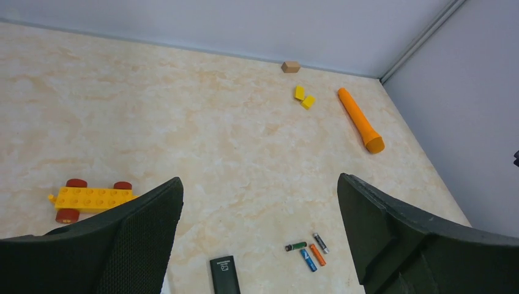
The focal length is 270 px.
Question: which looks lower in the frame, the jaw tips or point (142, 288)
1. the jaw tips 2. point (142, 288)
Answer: 2

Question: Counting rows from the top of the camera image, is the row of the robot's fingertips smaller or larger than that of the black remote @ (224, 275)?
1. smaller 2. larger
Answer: 1

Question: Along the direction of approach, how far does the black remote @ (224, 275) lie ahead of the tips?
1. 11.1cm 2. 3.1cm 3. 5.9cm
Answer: 2

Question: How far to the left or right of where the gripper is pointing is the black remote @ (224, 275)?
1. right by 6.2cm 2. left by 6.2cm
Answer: 2

